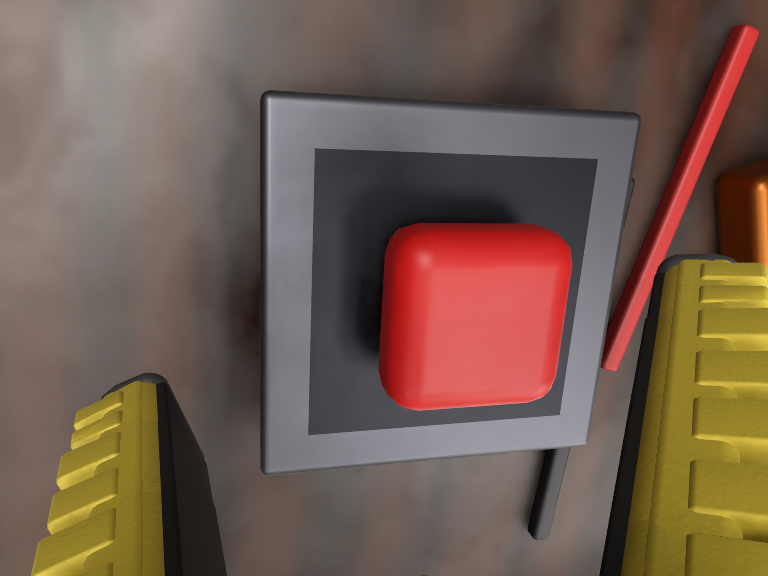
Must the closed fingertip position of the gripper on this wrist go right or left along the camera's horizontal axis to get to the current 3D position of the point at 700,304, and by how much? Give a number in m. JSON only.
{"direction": "right", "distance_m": 0.048}

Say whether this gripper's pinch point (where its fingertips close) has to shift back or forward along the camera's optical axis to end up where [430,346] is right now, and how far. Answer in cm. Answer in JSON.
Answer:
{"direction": "forward", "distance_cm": 3.4}

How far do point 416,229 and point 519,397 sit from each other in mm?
61

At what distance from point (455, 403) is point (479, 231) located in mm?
51

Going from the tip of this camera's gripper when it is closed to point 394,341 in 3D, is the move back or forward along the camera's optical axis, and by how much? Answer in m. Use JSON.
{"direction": "forward", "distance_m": 0.037}

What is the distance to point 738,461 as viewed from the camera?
7.7cm

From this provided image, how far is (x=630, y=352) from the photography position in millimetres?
266

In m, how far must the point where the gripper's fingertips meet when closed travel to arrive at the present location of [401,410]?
0.077

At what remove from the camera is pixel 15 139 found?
0.186 meters

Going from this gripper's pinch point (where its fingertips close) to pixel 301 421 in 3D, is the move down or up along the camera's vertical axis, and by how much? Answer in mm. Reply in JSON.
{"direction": "down", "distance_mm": 25}

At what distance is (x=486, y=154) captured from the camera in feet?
0.642

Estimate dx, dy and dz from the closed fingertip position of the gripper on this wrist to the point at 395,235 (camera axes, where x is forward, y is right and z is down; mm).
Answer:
(39, -3, -34)

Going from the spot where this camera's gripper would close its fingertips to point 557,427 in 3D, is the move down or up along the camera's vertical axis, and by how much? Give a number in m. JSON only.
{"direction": "down", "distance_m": 0.034}

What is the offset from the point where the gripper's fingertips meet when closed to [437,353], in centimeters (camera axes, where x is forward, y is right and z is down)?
(3.5, 0.9, 0.0)

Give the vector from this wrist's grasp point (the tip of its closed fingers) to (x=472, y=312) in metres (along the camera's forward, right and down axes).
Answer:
(0.034, 0.019, -0.012)

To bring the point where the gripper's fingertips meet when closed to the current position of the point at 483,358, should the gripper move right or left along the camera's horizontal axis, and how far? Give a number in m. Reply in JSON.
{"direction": "right", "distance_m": 0.023}

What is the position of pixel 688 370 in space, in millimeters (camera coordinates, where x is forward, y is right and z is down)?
(93, 45, 12)

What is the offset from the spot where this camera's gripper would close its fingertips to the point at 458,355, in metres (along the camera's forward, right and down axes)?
(0.037, 0.015, 0.001)

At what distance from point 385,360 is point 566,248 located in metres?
0.062

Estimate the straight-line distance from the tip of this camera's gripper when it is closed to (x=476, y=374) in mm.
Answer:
46
